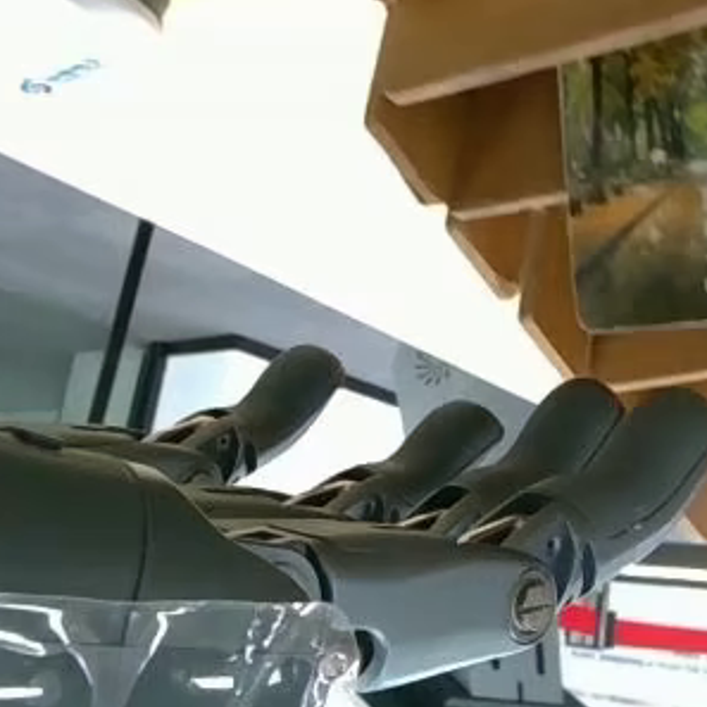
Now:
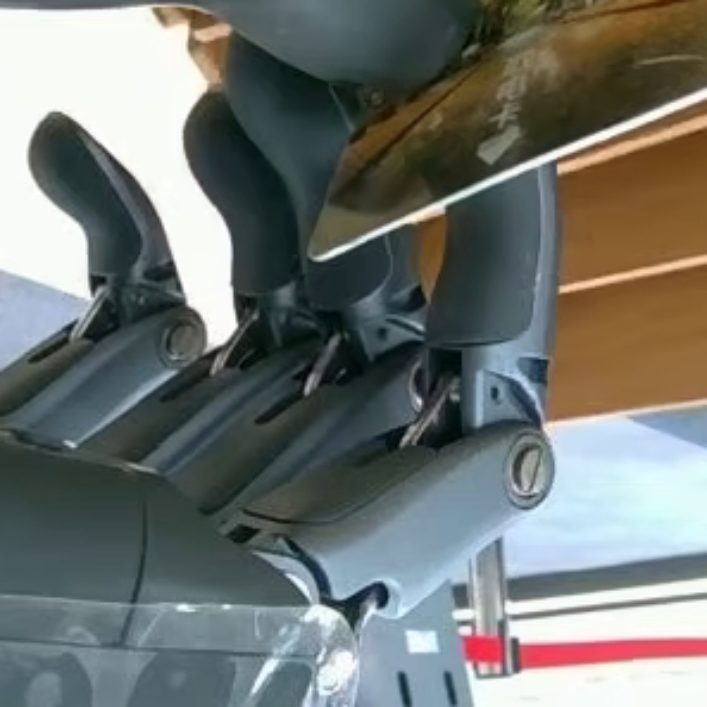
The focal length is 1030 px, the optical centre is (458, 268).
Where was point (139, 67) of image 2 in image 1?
[314, 74]
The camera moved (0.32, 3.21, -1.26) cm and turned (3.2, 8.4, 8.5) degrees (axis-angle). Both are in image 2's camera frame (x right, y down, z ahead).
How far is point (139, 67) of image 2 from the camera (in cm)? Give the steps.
Match in image 1: (314, 74)
Lens distortion: small
Corrected for the turn = (314, 74) rotated by (-3.2, -8.4, -8.5) degrees = (134, 163)
Parallax in y = 163 - 67 = 96 px
Pixels from centre = 163 - 268 = -105 px
Depth = (focal length * move down - pixels from centre * move ahead) / parallax = (1030 * 3.21 - (-105) * (-1.26)) / 96 = (3306.3 - 132.3) / 96 = 3174 / 96 = 33.1 cm
